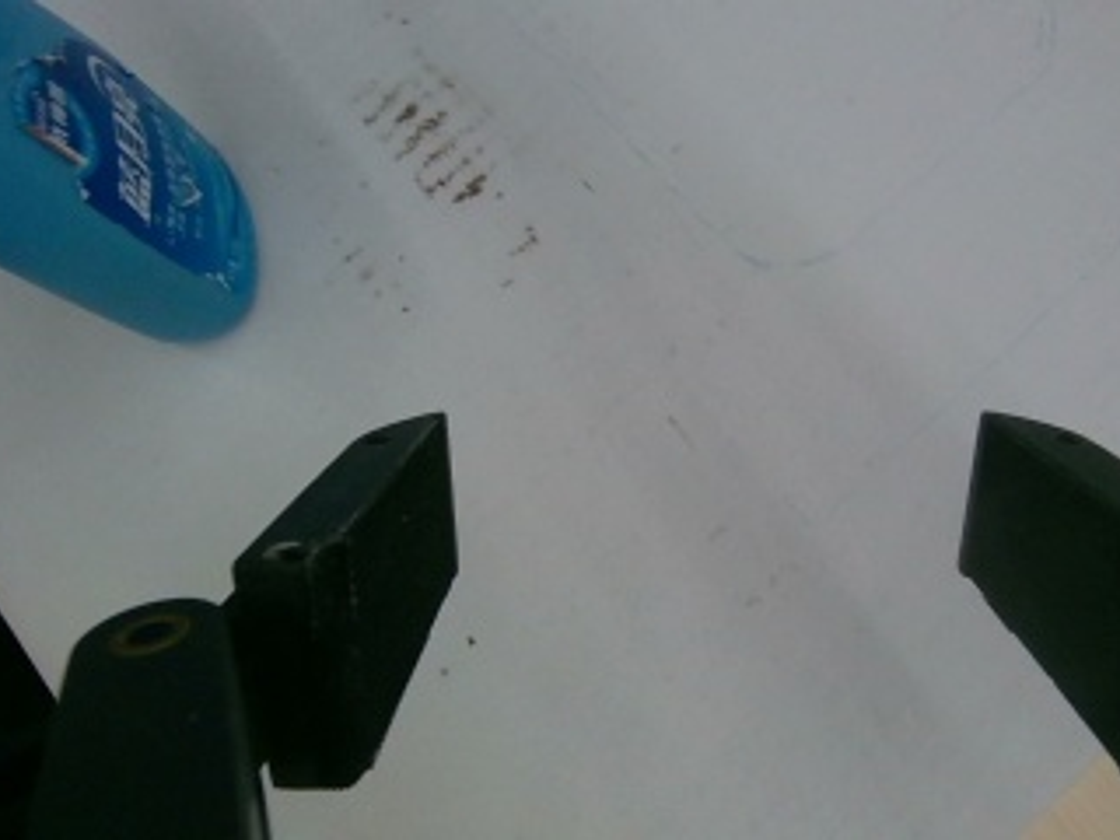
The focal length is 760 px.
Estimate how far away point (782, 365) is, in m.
0.29
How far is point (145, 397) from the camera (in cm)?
29.6
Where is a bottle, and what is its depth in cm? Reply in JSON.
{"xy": [61, 173], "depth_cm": 21.3}
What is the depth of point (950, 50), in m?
0.31
